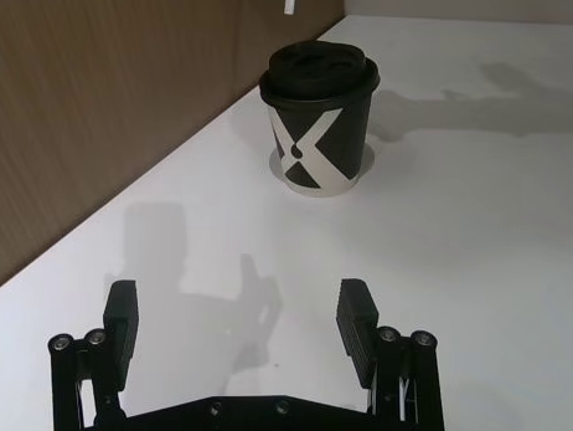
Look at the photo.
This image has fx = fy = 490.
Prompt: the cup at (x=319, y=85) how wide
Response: 8.0 centimeters

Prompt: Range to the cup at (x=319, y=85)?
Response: 34.7 centimeters

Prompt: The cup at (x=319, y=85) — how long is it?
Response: 12.3 centimeters

